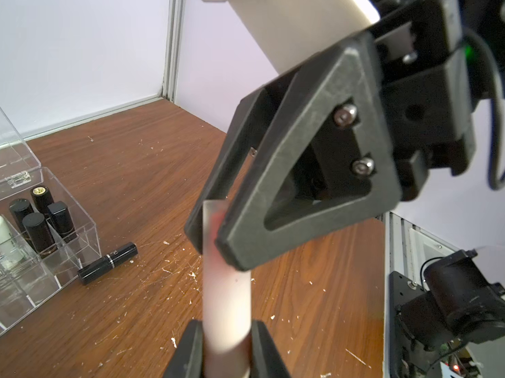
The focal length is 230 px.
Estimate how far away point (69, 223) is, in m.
0.294
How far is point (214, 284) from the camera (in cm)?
8.3
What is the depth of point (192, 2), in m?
0.587
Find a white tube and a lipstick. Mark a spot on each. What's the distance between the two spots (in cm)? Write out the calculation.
White tube: pixel (226, 284), depth: about 8.2 cm
Lipstick: pixel (115, 258), depth: about 31.4 cm
Difference in the image plane: about 15.8 cm
Depth difference = 31.4 - 8.2 = 23.2 cm
Distance = sqrt(difference in the image plane^2 + depth difference^2) = sqrt(15.8^2 + 23.2^2) = 28.1 cm
